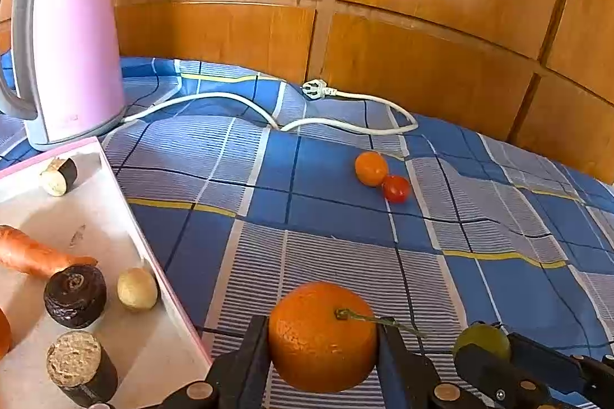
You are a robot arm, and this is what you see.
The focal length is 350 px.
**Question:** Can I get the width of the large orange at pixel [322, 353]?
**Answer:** ~3.5 cm

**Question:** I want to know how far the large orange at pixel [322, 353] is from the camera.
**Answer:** ~9.8 cm

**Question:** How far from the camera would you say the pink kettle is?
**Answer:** ~26.1 cm

